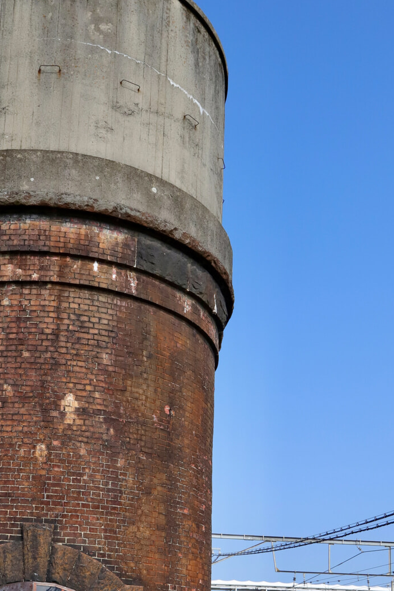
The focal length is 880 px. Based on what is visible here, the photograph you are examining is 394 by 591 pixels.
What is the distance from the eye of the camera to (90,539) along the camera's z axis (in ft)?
34.7

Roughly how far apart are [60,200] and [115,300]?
1.50 metres

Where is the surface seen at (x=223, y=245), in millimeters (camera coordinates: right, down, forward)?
(415, -789, 13964)

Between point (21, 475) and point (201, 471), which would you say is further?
point (201, 471)

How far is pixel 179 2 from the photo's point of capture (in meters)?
13.6

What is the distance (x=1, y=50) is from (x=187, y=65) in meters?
2.87

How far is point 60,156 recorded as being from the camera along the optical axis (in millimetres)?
11766

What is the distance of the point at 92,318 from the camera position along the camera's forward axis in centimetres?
1145

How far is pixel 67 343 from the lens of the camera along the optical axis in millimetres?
11193

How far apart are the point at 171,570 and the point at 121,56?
7121 millimetres

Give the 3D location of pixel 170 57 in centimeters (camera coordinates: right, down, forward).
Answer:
(-41, -352, 1325)

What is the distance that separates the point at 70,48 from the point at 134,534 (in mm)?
6631

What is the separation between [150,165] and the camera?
12.6 m

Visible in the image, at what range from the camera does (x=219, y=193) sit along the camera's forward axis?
14.4m

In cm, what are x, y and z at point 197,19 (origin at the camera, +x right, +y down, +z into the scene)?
(-1, -432, 1402)

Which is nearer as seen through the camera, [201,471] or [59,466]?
[59,466]

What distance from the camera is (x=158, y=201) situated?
12357mm

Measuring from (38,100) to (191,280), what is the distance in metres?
3.29

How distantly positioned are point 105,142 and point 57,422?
156 inches

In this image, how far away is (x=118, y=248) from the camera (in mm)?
11857
